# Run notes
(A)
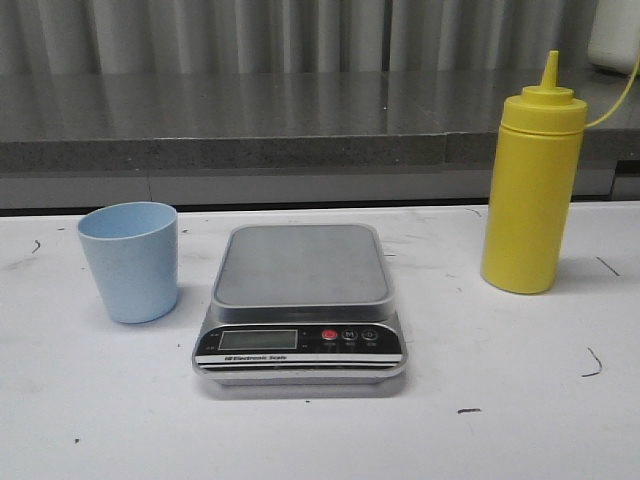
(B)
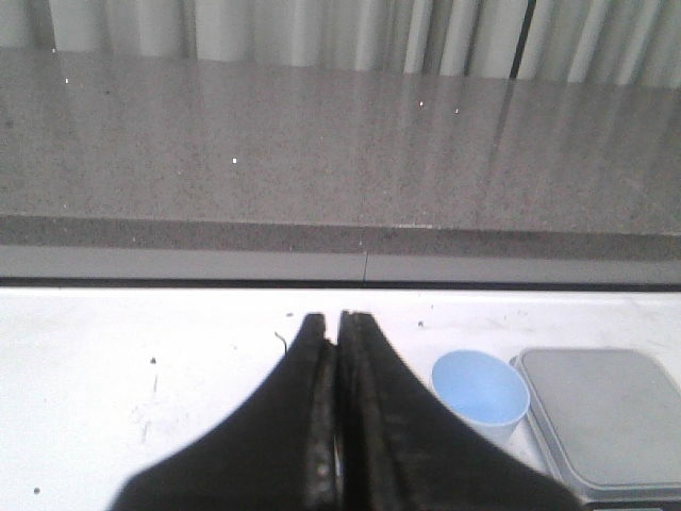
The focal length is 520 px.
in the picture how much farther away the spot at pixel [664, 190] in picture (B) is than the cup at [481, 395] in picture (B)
Roughly 25.8 cm farther from the camera.

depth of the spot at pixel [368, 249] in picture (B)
Approximately 59.4 cm.

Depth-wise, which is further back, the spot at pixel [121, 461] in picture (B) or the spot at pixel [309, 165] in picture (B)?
I think the spot at pixel [309, 165] in picture (B).

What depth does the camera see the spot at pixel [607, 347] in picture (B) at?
Approximately 57.6 cm.

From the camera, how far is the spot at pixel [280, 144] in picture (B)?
It's roughly 73.7 cm from the lens.

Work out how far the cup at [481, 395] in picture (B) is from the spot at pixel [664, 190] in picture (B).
It comes to 45.2 cm.

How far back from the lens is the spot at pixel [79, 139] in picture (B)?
69.5 cm or so.

